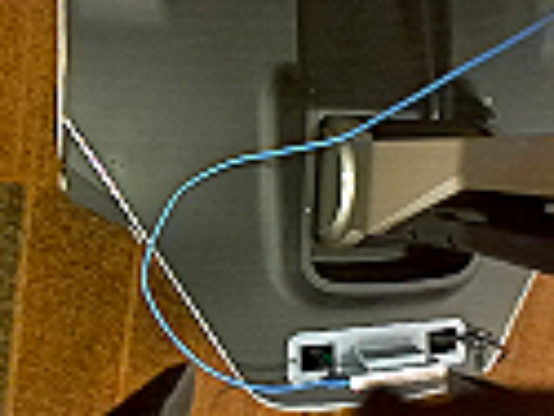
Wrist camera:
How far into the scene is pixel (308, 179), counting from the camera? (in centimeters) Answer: about 38.6 cm
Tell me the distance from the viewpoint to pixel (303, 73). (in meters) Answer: about 0.417 m
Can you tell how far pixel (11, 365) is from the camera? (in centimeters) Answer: about 63.2 cm
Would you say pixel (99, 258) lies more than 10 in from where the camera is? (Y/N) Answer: Y
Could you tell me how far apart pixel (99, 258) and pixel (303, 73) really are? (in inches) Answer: about 18.1 in
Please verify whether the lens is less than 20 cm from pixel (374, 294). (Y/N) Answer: N
